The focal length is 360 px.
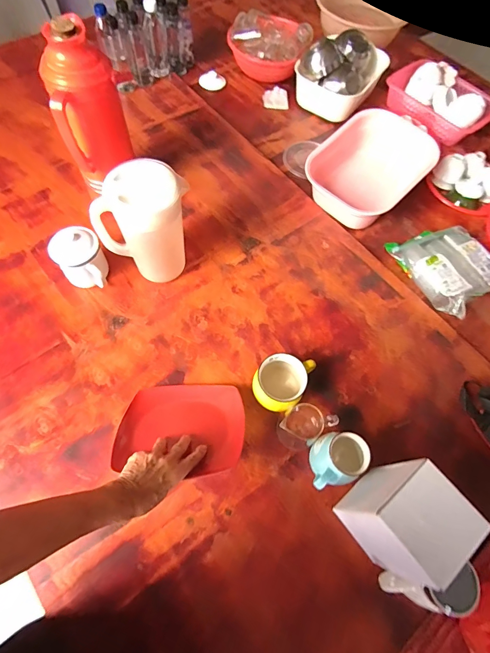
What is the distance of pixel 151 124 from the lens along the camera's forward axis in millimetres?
1044

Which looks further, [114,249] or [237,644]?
[114,249]

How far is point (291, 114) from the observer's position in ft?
3.68

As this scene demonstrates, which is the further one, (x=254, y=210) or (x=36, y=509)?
(x=254, y=210)

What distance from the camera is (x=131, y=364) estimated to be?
2.375 ft

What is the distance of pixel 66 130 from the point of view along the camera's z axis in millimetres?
687

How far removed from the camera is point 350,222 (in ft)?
2.97

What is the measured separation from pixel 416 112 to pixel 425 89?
4.01 inches

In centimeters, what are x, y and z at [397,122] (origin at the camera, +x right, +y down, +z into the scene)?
(38.1, -51.0, 89.4)

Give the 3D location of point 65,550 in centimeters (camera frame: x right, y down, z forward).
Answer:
(-29.4, 36.8, 58.7)

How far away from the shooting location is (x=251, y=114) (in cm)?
110.0

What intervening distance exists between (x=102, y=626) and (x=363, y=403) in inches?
22.29

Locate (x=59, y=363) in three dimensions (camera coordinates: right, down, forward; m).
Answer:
(-0.369, 0.074, 0.714)

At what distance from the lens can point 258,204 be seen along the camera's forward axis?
91.9 cm

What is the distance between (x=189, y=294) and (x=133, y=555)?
497 mm

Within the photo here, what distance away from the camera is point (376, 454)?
2.138 feet

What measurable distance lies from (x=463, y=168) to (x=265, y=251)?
0.60m

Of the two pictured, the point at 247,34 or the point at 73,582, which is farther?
the point at 247,34

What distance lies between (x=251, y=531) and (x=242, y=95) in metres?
1.22

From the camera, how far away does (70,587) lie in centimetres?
55.8

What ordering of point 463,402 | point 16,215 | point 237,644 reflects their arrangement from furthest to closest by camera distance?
point 16,215, point 463,402, point 237,644

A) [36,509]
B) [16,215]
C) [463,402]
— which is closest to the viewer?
[36,509]

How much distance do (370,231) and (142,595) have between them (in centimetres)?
89.7
